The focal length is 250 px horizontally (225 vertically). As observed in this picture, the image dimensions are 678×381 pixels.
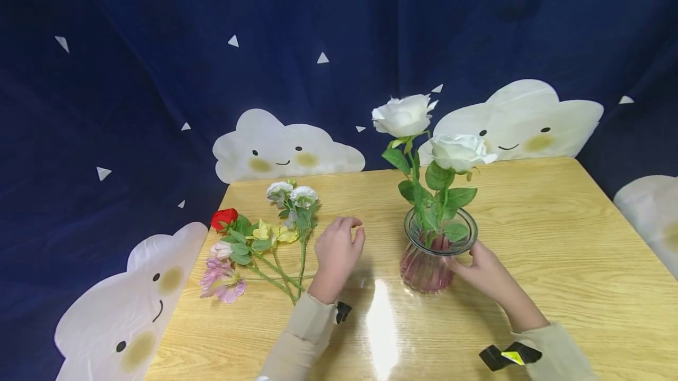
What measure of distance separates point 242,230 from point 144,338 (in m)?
0.303

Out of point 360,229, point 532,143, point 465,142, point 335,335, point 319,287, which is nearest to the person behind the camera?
point 465,142

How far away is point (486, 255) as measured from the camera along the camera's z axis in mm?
363

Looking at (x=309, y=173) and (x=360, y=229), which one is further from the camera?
(x=309, y=173)

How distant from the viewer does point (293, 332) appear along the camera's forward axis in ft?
1.122

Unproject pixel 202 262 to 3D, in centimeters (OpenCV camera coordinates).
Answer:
(-34.5, 20.8, 65.5)

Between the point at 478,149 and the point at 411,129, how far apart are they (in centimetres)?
8.9

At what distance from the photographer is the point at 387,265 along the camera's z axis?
1.844ft

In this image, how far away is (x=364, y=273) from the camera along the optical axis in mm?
556

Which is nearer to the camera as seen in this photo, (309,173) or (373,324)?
(373,324)

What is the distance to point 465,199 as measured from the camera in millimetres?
362

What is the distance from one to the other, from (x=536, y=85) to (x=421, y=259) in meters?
0.455

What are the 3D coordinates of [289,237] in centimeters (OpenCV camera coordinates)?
(-11.9, 13.4, 64.1)

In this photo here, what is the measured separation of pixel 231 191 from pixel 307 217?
331 millimetres

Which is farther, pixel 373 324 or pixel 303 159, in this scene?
pixel 303 159

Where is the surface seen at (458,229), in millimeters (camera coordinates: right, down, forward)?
(186, 67, 387)

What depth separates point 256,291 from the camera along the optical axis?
0.577m

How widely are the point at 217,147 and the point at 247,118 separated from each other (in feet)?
0.508

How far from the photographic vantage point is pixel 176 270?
590mm

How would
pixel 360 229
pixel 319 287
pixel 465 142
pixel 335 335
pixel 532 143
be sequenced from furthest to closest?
pixel 532 143 > pixel 335 335 > pixel 360 229 > pixel 319 287 > pixel 465 142

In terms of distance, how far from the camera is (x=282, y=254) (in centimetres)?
62.6

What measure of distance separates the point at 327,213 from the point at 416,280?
0.292m

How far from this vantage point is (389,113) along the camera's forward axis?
306mm
